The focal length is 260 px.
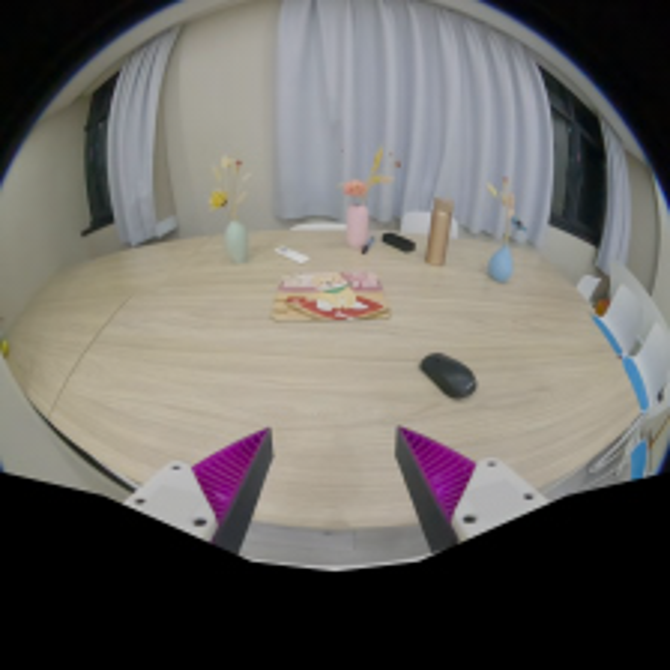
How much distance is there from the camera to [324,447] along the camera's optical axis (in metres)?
0.330

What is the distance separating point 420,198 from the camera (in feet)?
4.131

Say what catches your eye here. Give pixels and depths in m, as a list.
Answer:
- pink vase [360, 222]: 0.767 m
- small dark mouse [447, 375]: 0.395 m
- brown bottle [438, 234]: 0.696 m
- round light-wood table [210, 375]: 0.420 m

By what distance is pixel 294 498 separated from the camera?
0.273 m

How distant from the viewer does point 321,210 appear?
1.314 metres

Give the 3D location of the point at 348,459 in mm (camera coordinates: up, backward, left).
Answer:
(-165, -318, -17)

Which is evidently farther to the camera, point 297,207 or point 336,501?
point 297,207

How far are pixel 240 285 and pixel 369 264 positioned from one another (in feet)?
1.218

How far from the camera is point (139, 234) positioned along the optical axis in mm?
1129

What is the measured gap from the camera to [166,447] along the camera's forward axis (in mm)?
304

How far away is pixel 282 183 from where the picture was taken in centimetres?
117.4

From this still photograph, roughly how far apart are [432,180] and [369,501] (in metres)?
1.467

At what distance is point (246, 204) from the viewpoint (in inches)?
51.36

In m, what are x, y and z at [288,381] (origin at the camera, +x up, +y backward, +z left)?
(-0.077, -0.417, 0.076)

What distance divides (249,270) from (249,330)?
0.922ft

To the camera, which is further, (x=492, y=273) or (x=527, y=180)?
(x=527, y=180)

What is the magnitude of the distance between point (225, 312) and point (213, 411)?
0.266m

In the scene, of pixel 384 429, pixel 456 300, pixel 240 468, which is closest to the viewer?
pixel 240 468
